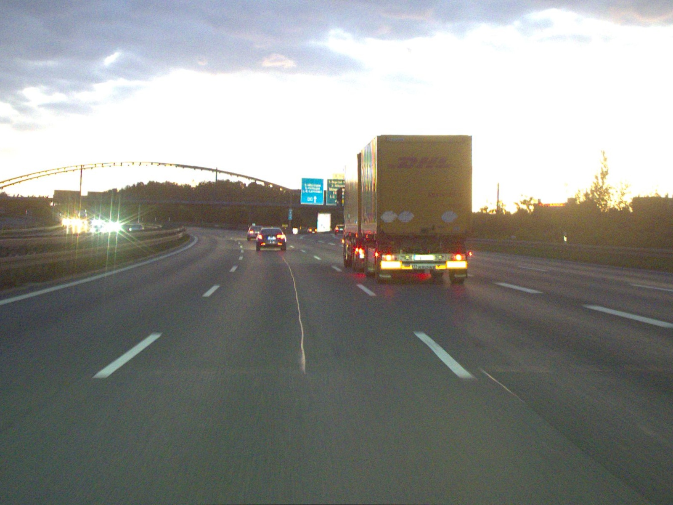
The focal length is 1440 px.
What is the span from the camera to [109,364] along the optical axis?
52.5ft

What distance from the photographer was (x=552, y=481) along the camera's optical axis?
341 inches

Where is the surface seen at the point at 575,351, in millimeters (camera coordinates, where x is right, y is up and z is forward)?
(2873, -1180, 17409)

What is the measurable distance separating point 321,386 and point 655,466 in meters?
5.11

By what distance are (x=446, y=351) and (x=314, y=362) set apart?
1.99 m

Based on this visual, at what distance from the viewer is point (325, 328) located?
21.5 meters

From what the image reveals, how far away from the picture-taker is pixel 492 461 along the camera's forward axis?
939 centimetres

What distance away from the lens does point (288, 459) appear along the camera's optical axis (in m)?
9.51

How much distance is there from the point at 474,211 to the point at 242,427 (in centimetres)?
2682

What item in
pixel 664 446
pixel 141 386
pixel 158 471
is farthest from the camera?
pixel 141 386

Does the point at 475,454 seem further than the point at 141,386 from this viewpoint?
No

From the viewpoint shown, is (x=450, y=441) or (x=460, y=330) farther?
(x=460, y=330)

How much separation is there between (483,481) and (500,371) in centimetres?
652

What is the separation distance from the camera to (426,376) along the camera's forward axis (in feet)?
48.2

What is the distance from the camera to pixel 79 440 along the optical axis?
33.6 ft

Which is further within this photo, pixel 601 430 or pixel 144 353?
pixel 144 353

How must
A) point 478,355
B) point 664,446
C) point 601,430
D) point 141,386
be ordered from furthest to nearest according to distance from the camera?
1. point 478,355
2. point 141,386
3. point 601,430
4. point 664,446

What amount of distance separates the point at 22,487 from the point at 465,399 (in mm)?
5269

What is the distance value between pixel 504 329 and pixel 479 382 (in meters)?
6.91

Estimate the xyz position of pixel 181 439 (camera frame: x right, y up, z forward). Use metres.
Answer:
(-1.13, -1.34, 10.43)

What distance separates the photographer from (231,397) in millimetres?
13014

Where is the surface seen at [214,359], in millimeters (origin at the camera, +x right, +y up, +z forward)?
(-1410, -1224, 16655)

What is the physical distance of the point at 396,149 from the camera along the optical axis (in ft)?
122
